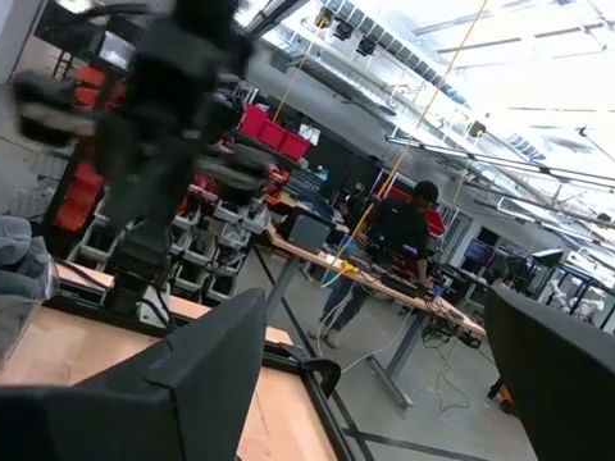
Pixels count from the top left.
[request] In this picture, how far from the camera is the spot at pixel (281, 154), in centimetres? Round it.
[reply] 229 centimetres
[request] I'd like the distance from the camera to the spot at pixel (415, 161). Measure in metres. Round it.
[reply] 5.07 metres
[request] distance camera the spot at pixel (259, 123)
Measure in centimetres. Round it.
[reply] 222 centimetres
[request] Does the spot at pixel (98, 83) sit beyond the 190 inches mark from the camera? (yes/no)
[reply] no
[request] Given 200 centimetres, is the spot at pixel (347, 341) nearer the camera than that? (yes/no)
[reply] no
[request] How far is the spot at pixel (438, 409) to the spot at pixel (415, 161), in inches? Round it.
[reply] 118 inches
